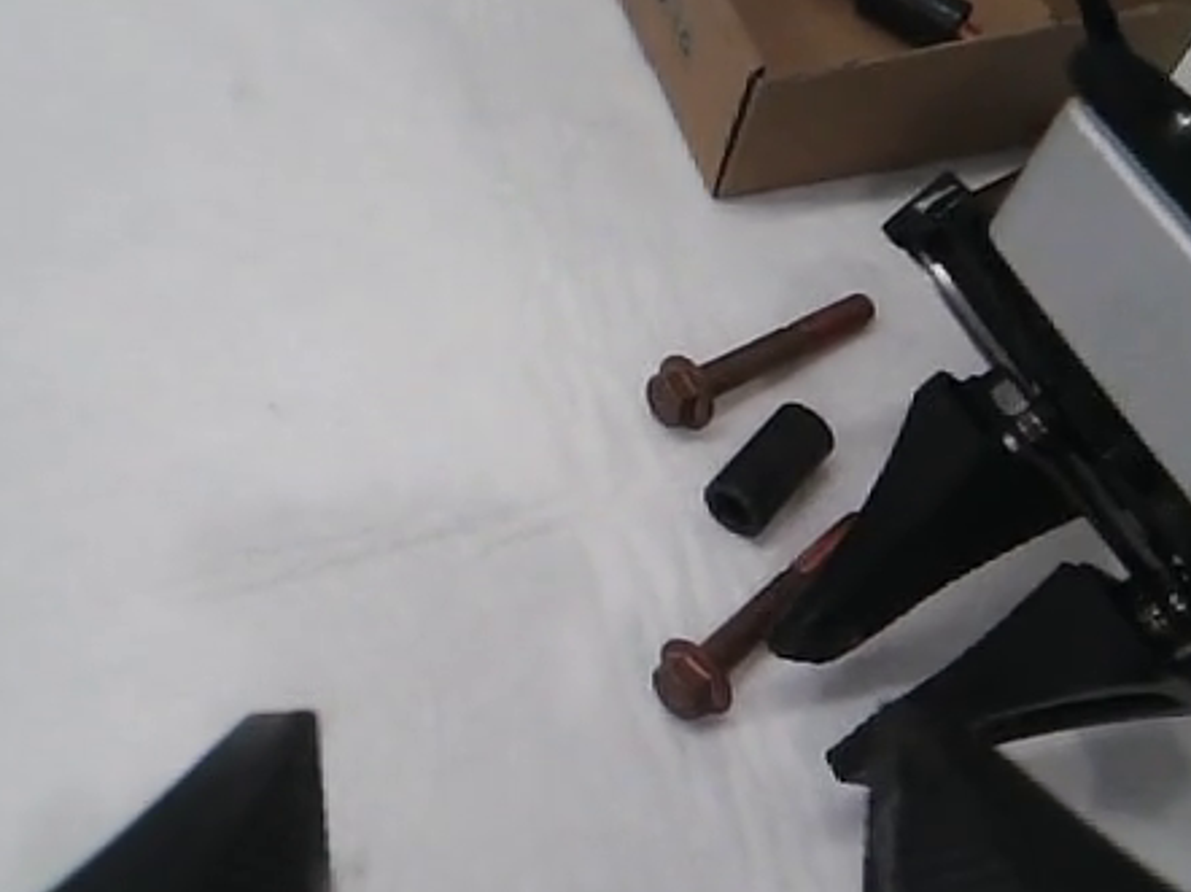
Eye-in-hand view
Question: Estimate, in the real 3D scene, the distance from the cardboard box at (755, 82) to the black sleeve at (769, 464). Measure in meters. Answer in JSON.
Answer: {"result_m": 0.105}

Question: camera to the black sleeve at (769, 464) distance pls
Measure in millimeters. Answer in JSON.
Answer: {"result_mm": 329}

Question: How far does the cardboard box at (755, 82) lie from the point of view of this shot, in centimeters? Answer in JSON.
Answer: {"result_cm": 35.5}

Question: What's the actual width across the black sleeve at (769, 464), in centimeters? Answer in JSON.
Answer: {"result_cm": 1.7}

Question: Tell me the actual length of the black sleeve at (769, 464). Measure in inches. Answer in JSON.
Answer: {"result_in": 1.5}

